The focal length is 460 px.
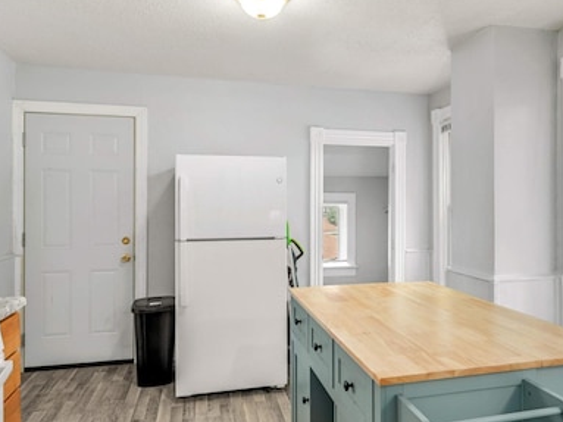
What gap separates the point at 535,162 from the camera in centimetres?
281

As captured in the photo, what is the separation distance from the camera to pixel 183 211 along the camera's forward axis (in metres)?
3.17

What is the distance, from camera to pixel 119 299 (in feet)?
12.9

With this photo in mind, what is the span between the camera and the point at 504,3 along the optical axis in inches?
96.0

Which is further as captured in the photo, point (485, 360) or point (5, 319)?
point (5, 319)

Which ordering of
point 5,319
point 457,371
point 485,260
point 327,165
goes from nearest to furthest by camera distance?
point 457,371 < point 5,319 < point 485,260 < point 327,165

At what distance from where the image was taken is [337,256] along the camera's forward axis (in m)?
5.93

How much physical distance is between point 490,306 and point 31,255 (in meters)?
3.43

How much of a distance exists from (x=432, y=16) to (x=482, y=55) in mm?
463

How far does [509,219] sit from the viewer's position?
2.78 meters

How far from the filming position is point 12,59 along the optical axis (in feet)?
12.0

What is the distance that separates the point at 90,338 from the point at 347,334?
3.08 m

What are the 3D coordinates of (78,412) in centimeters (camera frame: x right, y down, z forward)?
(-128, 128, 308)

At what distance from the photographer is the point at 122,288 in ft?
12.9

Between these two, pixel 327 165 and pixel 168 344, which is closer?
pixel 168 344

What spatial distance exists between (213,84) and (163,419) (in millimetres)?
2652

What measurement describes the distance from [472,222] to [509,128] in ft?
2.12

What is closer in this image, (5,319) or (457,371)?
(457,371)

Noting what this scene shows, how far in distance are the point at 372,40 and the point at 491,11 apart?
782 millimetres

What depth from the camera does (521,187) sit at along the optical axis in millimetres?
2793

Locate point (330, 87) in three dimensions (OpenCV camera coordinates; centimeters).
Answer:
(46, -115, 425)

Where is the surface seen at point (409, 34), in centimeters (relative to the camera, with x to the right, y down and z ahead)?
(84, -115, 294)

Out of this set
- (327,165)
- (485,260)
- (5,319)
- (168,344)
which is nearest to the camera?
(5,319)
